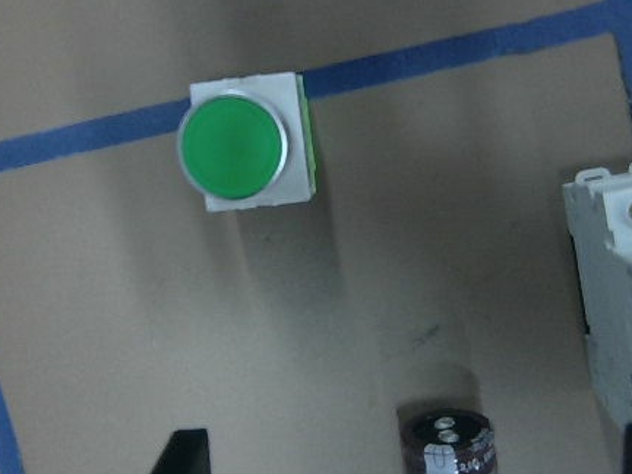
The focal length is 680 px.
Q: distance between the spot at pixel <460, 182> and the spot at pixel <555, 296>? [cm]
I'd say 5.2 centimeters.
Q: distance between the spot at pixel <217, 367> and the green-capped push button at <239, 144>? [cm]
I'd say 10.4 centimeters.
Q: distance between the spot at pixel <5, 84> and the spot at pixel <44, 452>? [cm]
I'd say 13.0 centimeters.
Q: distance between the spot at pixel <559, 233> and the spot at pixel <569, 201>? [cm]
I'd say 1.5 centimeters.
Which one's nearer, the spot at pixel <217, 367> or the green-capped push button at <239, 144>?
Going with the green-capped push button at <239, 144>.
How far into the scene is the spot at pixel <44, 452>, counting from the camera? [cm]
That's 25.3 centimeters.
